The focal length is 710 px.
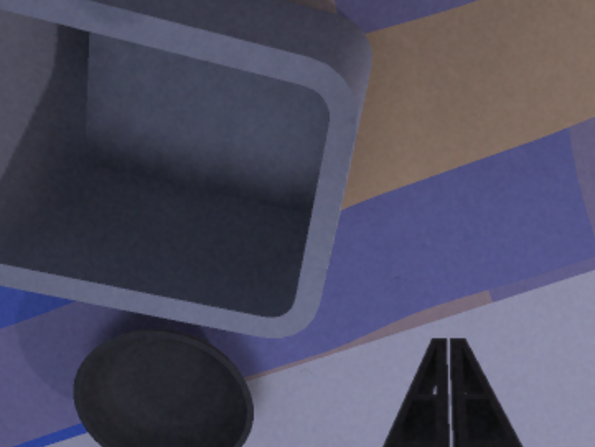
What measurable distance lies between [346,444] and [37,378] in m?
0.147

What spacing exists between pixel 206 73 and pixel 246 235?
2.48 inches

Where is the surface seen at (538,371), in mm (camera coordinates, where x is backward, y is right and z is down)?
(-316, 113, 70)

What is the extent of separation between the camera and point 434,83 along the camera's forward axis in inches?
10.79

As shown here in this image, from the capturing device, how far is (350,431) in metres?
0.343

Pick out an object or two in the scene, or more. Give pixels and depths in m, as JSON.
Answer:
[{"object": "bowl", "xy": [163, 401], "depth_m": 0.344}, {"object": "bin", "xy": [140, 139], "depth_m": 0.297}]

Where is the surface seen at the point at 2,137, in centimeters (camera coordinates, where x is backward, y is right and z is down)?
(-23.5, -8.5, -2.4)

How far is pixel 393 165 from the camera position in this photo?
11.37 inches

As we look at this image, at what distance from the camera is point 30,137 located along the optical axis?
0.832 feet

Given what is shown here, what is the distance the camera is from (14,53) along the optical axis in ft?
0.763

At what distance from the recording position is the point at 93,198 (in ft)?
0.906

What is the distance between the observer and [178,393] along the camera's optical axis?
0.341 m

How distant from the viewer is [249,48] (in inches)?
7.49
